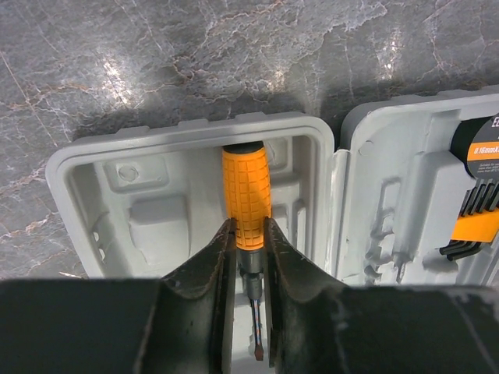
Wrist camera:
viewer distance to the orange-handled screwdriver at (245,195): 13.9 cm
